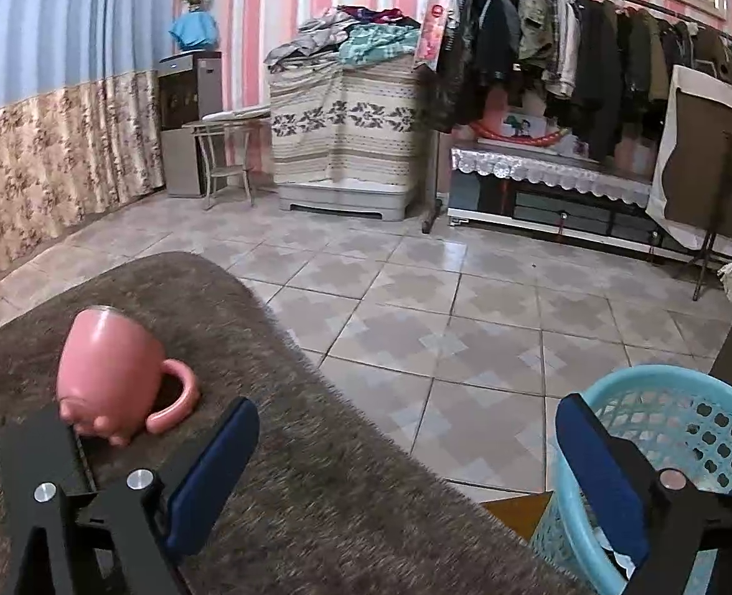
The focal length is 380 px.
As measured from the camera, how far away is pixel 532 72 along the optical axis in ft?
4.658

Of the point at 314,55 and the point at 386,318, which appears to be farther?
the point at 314,55

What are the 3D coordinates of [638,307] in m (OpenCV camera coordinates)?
(1.075, 0.040, 1.247)

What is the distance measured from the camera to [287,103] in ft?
5.812

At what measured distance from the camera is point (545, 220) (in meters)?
1.728

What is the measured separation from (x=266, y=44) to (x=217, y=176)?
0.939 metres

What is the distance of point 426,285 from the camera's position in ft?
4.544

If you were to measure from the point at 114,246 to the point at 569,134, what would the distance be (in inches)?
100.35

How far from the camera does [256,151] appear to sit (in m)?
2.260

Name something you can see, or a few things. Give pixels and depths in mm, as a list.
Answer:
- pink mug (119, 373): 198 mm
- clothes rack (592, 61): 1190 mm
- brown fuzzy table cover (343, 553): 158 mm
- basket (686, 398): 254 mm

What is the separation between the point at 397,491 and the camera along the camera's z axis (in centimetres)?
19.3

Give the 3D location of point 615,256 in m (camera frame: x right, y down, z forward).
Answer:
(1.253, -0.208, 1.646)

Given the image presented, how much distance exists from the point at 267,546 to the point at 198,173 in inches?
103.89

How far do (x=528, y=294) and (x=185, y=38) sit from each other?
2581 millimetres

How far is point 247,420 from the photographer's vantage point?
0.104m

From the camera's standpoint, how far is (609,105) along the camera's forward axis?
4.077ft

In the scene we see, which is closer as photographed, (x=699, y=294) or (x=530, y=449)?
(x=530, y=449)

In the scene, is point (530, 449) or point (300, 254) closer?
point (530, 449)
